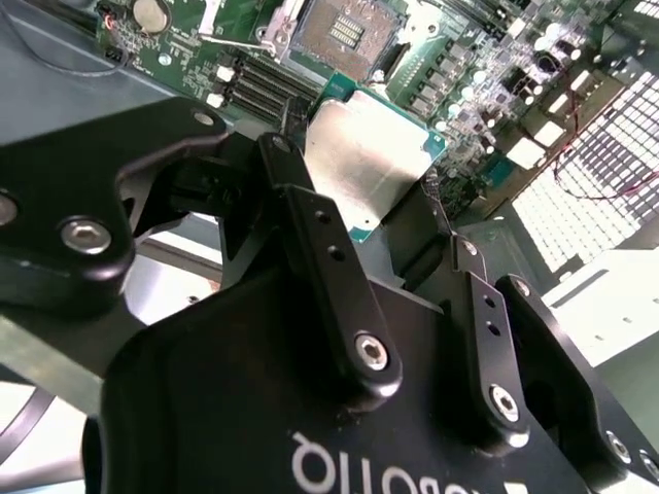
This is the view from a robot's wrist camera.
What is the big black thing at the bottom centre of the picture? It's the body of a black robotic gripper, with part of a brand name printed on it in light letters.
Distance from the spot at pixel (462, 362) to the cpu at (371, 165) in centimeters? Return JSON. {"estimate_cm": 8.5}
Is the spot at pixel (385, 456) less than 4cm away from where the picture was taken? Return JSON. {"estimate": false}
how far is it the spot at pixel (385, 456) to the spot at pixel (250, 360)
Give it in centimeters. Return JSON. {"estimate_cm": 2.6}
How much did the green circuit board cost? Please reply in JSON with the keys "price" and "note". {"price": null, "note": "The photo doesn't show what the circuit board cost, so I can't tell."}
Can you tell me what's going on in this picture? A black robot gripper is holding a square computer chip with a metal top and green edges above a green circuit board with an open socket and memory slots.
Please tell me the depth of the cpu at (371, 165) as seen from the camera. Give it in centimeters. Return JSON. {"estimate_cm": 14.9}
